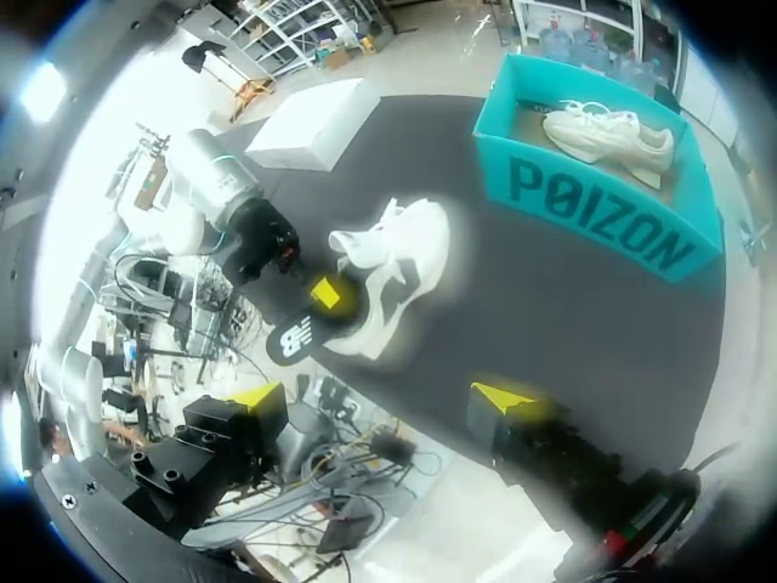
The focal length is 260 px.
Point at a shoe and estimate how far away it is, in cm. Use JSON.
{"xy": [401, 254], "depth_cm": 36.7}
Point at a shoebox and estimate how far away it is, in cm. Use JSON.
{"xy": [306, 136], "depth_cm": 52.5}
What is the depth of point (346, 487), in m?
0.853
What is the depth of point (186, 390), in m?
2.104
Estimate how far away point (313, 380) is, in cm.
127.5
